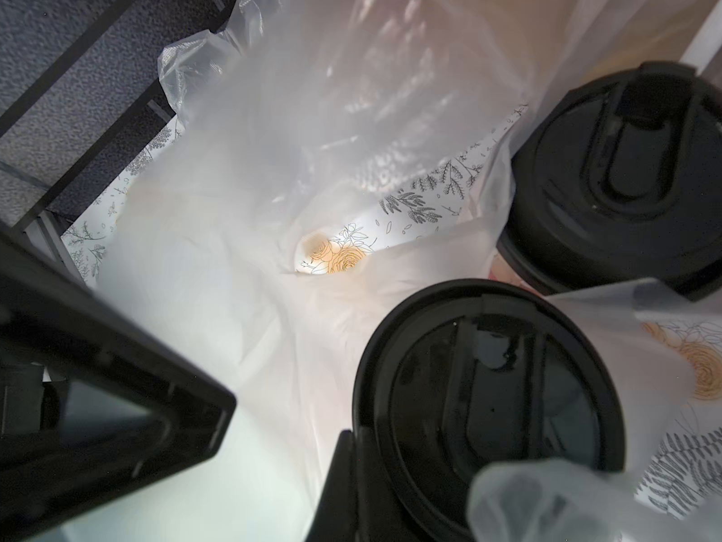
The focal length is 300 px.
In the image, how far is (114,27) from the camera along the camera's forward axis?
370 millimetres

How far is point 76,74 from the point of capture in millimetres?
371

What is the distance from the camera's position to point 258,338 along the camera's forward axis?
12.39 inches

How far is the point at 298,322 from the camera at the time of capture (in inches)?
12.16

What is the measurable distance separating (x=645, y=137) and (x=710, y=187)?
2.6cm

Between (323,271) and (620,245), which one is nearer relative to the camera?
(620,245)

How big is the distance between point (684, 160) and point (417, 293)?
0.10 m

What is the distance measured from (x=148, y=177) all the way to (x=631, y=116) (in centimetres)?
48.8

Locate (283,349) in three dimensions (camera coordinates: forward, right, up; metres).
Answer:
(0.306, -0.079, -0.075)

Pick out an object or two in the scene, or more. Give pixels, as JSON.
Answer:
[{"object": "thin clear plastic carrier bag", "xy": [242, 225]}]

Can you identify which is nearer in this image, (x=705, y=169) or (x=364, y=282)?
(x=705, y=169)

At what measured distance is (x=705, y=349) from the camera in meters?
0.24

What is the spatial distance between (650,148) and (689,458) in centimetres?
24.0

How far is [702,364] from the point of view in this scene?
0.24 metres

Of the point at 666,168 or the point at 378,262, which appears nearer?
the point at 666,168

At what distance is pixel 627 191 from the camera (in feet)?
0.37

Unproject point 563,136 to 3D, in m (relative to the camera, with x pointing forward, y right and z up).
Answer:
(0.123, 0.080, 0.050)

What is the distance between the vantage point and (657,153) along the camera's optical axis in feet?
0.37
